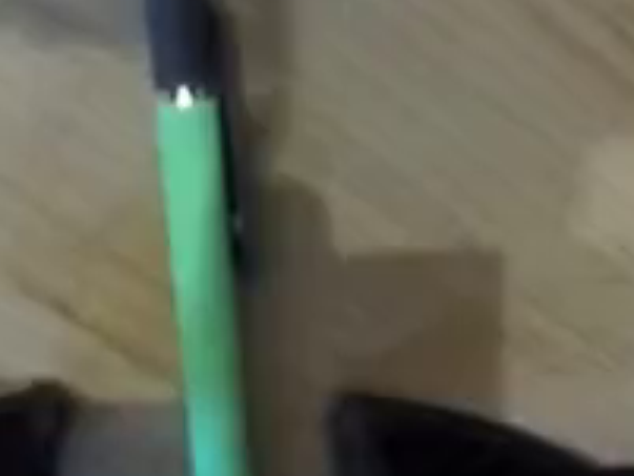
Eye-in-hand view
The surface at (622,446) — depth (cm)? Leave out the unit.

22.2

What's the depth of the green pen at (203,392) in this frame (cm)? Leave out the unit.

20.1

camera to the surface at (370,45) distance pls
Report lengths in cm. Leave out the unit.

20.6

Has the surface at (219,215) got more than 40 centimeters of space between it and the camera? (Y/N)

N

